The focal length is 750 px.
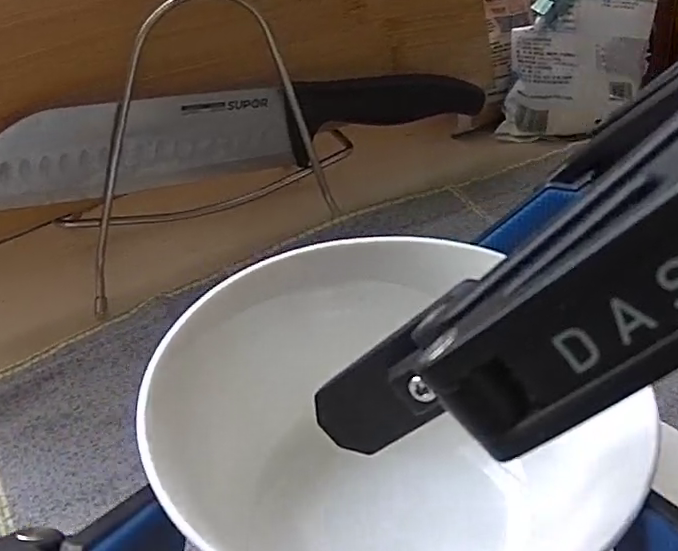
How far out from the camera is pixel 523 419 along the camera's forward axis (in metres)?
0.092

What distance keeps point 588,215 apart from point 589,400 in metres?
0.024

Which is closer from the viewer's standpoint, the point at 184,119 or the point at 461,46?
the point at 184,119

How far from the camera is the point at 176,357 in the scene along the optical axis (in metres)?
0.158

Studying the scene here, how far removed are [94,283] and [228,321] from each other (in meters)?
0.246

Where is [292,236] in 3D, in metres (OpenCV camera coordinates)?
(-0.026, -0.022, 0.417)

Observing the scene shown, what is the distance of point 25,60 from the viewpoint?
0.324 meters

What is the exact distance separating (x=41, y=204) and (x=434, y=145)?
269mm

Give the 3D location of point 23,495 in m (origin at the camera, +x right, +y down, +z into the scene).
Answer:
(-0.132, 0.089, 0.280)

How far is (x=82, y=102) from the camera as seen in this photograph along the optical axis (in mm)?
342

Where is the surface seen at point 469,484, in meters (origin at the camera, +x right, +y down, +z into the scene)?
(0.030, 0.048, 0.165)

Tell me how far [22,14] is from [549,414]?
1.057ft

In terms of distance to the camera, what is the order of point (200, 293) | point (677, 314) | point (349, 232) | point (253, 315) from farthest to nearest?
point (349, 232), point (200, 293), point (253, 315), point (677, 314)

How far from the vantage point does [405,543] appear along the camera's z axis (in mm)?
155

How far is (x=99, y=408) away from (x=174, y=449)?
0.190 metres

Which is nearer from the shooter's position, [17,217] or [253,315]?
[253,315]

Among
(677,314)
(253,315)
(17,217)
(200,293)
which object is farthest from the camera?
(200,293)

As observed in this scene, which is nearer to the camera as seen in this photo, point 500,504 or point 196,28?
point 500,504

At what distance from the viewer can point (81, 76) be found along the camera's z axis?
339 millimetres

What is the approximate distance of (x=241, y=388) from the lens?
0.560 feet

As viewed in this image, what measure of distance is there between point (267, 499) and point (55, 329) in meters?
0.242

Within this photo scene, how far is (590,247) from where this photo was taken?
80 millimetres

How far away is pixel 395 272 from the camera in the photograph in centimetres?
18.7
